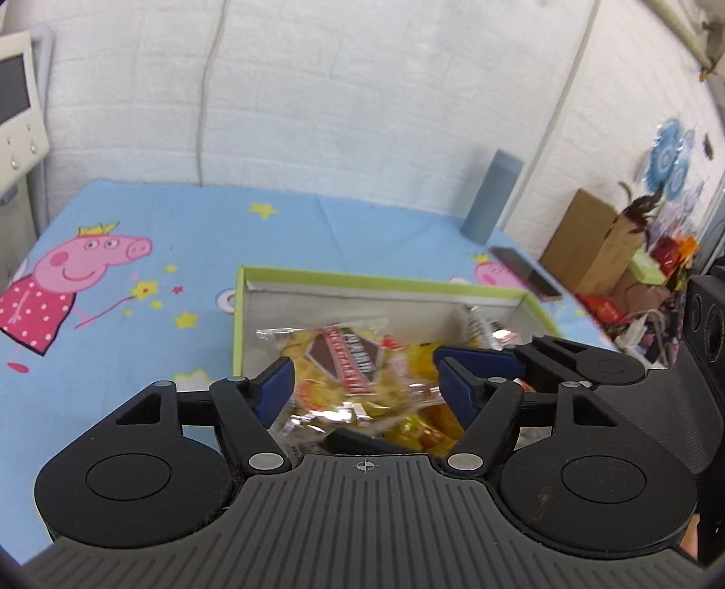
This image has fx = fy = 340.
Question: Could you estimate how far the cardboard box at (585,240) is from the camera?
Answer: 30.2 inches

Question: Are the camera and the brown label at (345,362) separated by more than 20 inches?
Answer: no

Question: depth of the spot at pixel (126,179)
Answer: 17.1 inches

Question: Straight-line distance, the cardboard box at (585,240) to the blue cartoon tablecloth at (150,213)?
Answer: 37.7 inches

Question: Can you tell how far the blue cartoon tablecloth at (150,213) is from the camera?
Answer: 15.4 inches

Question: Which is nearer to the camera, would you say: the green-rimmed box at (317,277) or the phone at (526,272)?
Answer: the green-rimmed box

